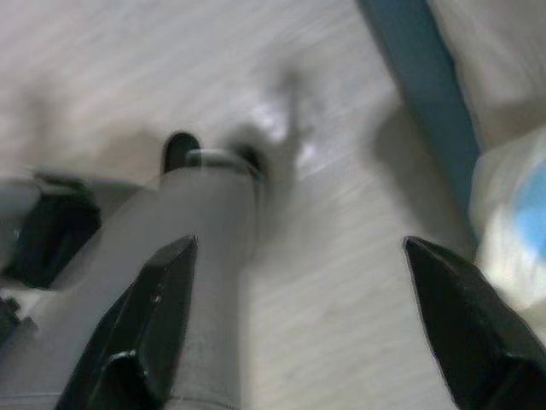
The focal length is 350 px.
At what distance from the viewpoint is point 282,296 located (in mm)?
631

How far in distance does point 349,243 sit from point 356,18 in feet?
1.158

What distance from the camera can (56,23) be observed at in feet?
1.764

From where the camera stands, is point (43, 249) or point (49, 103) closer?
point (43, 249)

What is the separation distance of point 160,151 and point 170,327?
1.658 ft

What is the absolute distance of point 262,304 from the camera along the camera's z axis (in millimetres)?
637

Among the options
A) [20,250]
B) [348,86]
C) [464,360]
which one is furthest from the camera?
[348,86]

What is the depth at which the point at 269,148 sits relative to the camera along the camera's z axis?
1.796 ft

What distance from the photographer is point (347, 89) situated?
0.525 m

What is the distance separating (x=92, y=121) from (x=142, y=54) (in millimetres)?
136

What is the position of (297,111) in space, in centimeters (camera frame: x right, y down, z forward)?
(3.7, -14.0, 53.4)

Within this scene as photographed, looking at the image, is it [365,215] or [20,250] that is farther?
[365,215]

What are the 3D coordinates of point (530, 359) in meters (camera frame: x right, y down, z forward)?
(0.048, 0.029, 0.065)

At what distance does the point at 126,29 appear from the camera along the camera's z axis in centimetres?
52.7

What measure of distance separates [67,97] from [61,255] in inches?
15.54

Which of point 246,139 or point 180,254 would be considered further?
point 246,139

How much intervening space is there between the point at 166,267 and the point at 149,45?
0.534 metres

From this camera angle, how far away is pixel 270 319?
644mm

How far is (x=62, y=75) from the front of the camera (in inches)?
21.67

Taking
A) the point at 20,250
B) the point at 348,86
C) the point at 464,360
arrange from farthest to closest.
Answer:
the point at 348,86 → the point at 20,250 → the point at 464,360

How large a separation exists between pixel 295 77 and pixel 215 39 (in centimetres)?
13.4

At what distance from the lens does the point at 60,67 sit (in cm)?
55.0

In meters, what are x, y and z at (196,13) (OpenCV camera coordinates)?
(-0.116, -0.284, 0.517)
